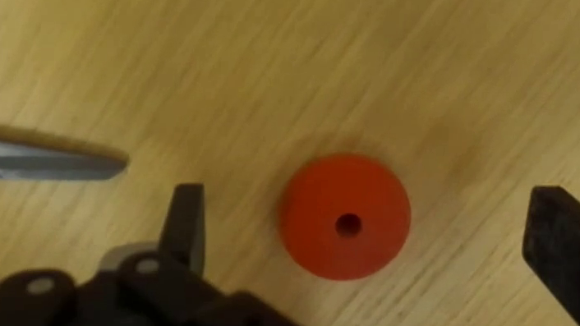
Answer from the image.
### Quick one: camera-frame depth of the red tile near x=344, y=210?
~16.8 cm

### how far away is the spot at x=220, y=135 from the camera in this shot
~16.7 cm

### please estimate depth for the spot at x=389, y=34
~16.1 cm

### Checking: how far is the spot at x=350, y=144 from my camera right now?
~17.2 cm

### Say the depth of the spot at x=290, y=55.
~16.0 cm

